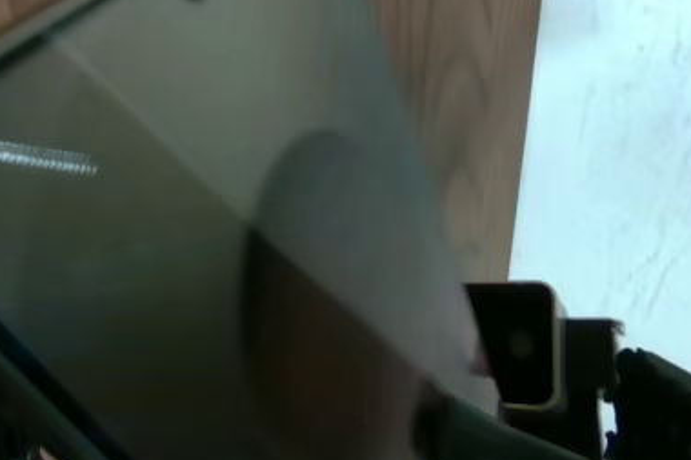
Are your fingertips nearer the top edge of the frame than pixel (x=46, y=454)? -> Yes.
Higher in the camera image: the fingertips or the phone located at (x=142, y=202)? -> The phone located at (x=142, y=202) is higher in the camera image.
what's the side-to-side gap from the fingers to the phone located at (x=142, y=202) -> Around 0.8 inches left.
